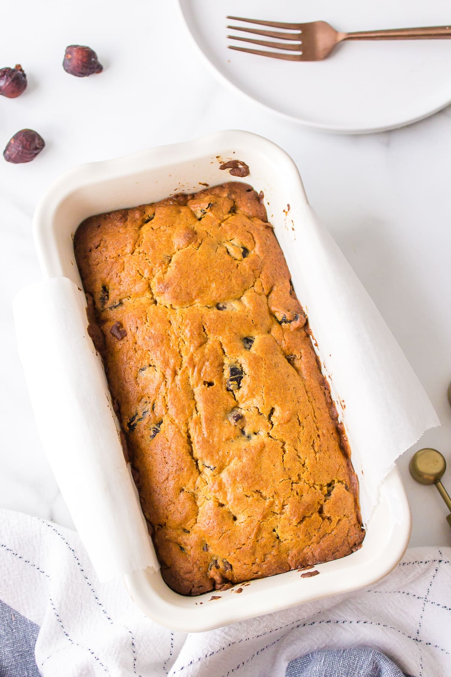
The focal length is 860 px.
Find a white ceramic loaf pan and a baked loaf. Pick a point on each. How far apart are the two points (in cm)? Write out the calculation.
White ceramic loaf pan: at (277, 192), depth ≈ 46.5 cm
Baked loaf: at (216, 389), depth ≈ 44.2 cm
Difference across the image ≈ 11.0 cm
Depth difference = 46.5 - 44.2 = 2.3 cm
Straight-line distance = sqrt(difference across the image^2 + depth difference^2) = sqrt(11.0^2 + 2.3^2) = 11.2 cm
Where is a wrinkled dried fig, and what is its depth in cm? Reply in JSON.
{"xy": [81, 61], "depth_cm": 50.6}
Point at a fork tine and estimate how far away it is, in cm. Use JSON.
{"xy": [268, 53], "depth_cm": 50.8}
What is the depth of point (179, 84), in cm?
52.0
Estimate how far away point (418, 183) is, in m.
0.52
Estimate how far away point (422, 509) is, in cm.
49.6
